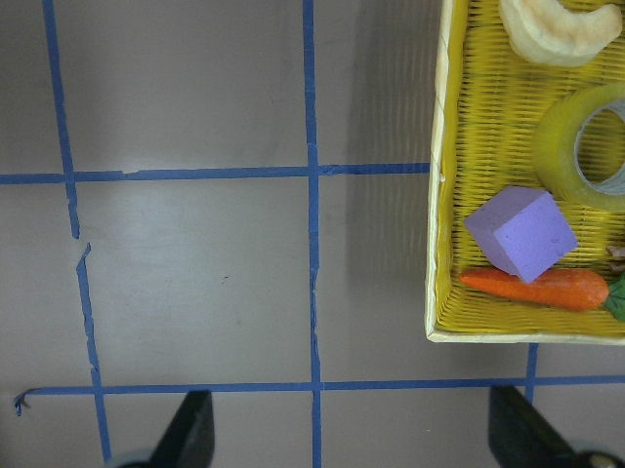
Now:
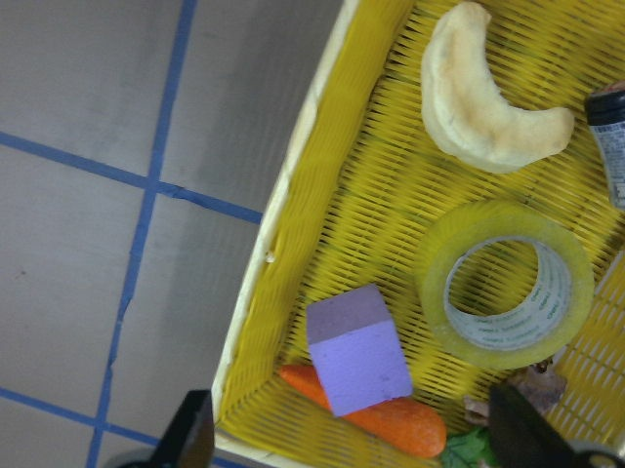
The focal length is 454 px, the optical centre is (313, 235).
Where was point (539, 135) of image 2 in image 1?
[601, 26]
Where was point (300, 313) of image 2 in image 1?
[458, 230]
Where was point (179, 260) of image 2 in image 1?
[348, 224]
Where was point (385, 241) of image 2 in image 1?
[505, 151]
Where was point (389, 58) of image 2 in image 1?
[469, 12]
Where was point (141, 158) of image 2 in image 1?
[300, 152]
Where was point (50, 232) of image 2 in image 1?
[241, 237]
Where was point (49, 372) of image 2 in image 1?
[264, 356]
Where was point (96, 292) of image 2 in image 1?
[288, 274]
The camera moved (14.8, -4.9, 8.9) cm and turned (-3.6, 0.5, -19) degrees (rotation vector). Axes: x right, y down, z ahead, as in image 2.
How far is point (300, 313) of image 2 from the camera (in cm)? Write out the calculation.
In image 1: (458, 230)
Lens distortion: small
Corrected for the turn = (458, 230) rotated by (3.6, -0.5, 19) degrees = (452, 249)
Shift in x = 452 - 300 = 152 px
Pixels from centre = 452 - 313 = 139 px
Depth = (focal length × move right - pixels from centre × move ahead) / shift = (454 × 14.8 - 139 × 8.9) / 152 = (6719.2 - 1237.1) / 152 = 5482.1 / 152 = 36.1 cm
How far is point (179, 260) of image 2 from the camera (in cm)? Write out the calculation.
In image 1: (348, 224)
Lens distortion: small
Corrected for the turn = (348, 224) rotated by (3.6, -0.5, 19) degrees = (351, 207)
Shift in x = 351 - 179 = 172 px
Pixels from centre = 351 - 313 = 38 px
Depth = (focal length × move right - pixels from centre × move ahead) / shift = (454 × 14.8 - 38 × 8.9) / 172 = (6719.2 - 338.2) / 172 = 6381 / 172 = 37.1 cm
